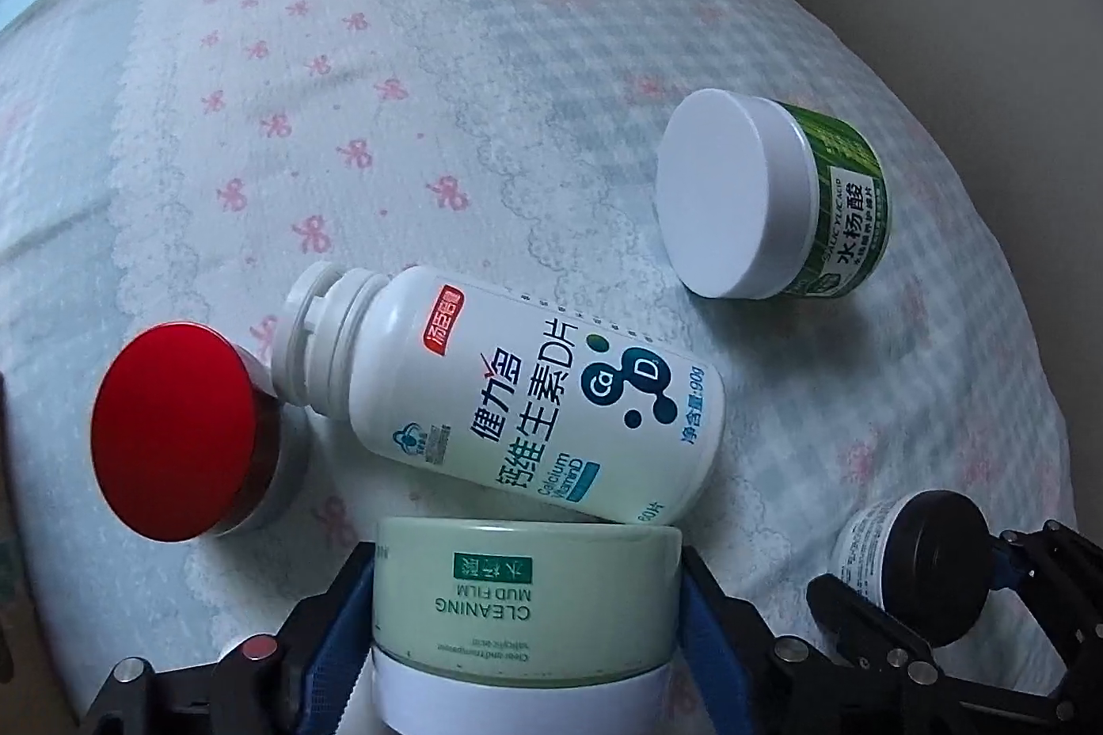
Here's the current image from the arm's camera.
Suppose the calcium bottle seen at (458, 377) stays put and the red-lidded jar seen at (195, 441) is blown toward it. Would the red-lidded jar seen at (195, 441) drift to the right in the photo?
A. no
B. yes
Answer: B. yes
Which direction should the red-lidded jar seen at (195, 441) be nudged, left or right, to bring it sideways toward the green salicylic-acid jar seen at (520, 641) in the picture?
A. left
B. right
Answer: B. right
